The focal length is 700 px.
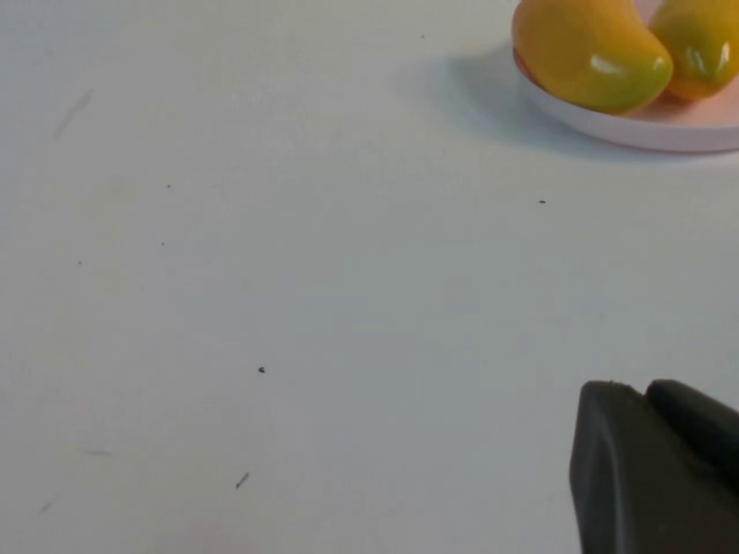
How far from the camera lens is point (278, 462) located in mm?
220

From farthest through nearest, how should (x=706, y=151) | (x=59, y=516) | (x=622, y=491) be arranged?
(x=706, y=151), (x=59, y=516), (x=622, y=491)

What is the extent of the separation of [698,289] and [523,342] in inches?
2.74

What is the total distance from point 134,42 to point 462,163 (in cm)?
26.5

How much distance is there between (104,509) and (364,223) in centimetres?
15.4

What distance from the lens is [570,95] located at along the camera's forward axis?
338 mm

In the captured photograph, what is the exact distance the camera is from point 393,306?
266 millimetres

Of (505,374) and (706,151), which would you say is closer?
(505,374)

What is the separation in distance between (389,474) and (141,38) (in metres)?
0.379

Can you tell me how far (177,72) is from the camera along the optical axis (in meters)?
0.431

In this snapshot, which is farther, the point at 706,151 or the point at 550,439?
the point at 706,151

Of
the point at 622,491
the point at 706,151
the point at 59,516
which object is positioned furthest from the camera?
the point at 706,151

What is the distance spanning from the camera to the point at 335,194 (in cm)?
32.3

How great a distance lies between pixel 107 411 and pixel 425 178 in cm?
17.2

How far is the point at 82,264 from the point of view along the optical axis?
30.1 centimetres

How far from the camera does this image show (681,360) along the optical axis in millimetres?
236

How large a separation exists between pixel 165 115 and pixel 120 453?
223 mm

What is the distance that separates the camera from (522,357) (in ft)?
0.794

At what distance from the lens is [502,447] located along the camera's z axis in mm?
216

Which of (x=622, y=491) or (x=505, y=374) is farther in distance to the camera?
(x=505, y=374)

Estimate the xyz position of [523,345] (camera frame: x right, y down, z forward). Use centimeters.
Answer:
(5.6, 2.1, 24.6)

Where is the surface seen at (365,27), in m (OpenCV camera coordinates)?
(0.000, -0.169, 0.457)

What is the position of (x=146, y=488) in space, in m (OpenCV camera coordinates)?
(-0.068, 0.063, 0.219)
